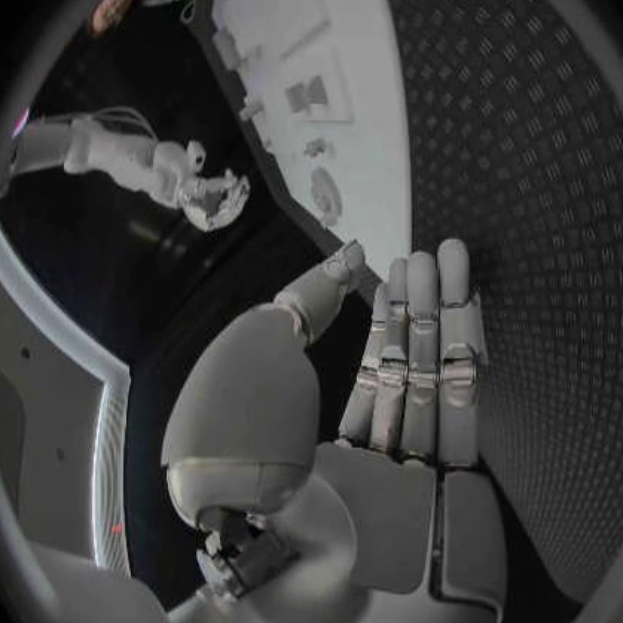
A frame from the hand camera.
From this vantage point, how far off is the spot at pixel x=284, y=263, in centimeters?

113.6

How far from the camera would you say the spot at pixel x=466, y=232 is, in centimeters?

10.5

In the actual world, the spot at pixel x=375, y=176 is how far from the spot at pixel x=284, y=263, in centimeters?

100.7

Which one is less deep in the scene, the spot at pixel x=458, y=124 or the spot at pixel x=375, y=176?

spot at pixel x=458, y=124

